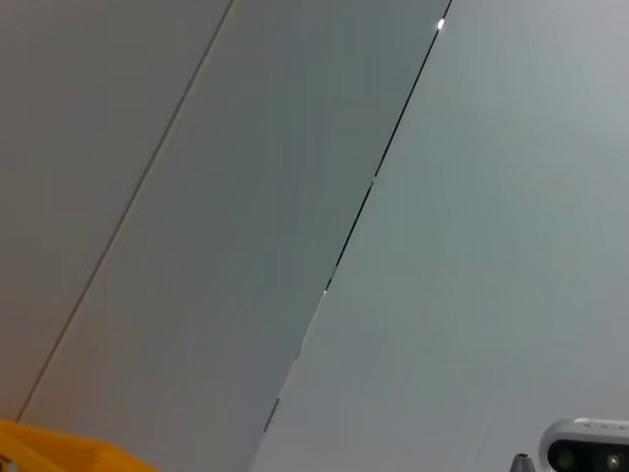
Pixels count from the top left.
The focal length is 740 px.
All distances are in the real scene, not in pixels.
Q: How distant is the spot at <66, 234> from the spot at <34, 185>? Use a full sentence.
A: The spot at <66, 234> lies at a distance from the spot at <34, 185> of about 5.0 centimeters.
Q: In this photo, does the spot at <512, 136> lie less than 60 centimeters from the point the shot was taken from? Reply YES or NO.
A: NO
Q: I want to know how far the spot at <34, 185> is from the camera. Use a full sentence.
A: From the viewpoint of this photo, the spot at <34, 185> is 51.7 centimeters away.
